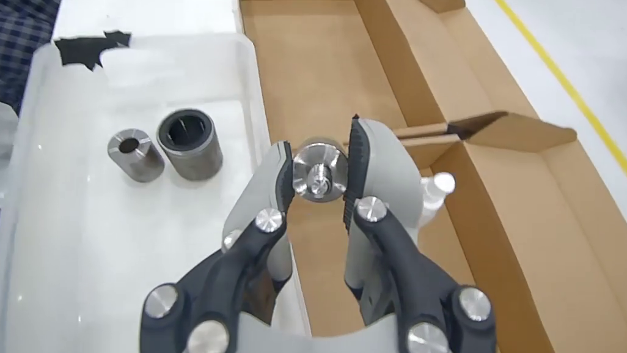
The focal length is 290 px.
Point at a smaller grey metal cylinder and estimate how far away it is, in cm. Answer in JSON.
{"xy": [135, 153], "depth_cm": 27.6}
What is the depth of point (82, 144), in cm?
31.6
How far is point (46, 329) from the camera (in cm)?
23.7
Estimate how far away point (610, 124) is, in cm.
157.0
